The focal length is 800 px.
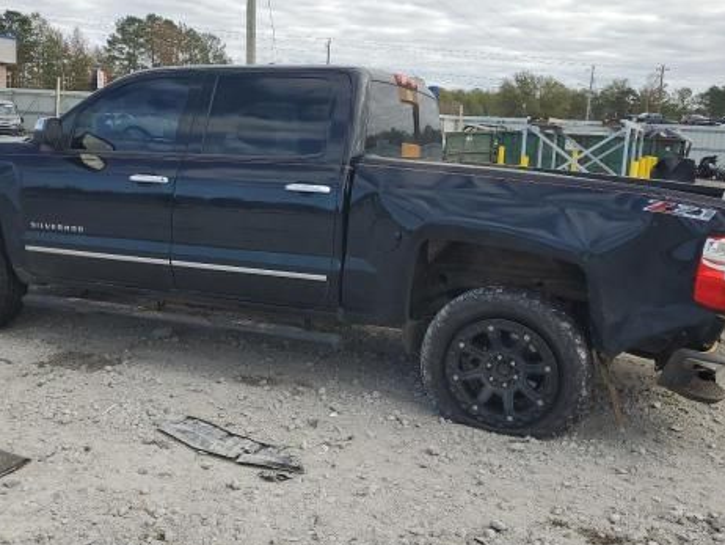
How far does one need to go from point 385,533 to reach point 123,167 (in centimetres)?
287

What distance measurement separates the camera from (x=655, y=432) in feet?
14.4

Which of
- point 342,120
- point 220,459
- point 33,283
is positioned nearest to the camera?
point 220,459

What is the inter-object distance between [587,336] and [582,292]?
0.78 feet

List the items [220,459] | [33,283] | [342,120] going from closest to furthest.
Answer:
[220,459] < [342,120] < [33,283]

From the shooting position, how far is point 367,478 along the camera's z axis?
12.1ft

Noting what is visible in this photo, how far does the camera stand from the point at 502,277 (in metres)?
4.47

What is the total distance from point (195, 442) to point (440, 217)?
169 centimetres

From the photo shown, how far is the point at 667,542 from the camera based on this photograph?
326cm

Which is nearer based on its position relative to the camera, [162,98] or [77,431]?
[77,431]

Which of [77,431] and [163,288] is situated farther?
[163,288]

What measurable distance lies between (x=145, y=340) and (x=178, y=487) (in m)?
2.26

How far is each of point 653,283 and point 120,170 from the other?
124 inches

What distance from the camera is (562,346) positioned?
13.1 feet

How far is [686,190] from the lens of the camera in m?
4.28

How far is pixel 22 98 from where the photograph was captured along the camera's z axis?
39756 millimetres

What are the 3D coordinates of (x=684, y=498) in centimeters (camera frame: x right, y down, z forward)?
(145, 102, 365)

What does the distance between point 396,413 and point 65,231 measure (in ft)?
7.98

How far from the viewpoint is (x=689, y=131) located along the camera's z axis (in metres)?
37.0

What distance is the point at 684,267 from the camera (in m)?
3.77

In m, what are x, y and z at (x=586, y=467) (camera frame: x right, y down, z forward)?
(1.08, 0.94, 3.91)

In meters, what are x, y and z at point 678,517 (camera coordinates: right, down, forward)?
(1.35, 1.05, 3.46)

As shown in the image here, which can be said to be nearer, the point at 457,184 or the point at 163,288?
the point at 457,184
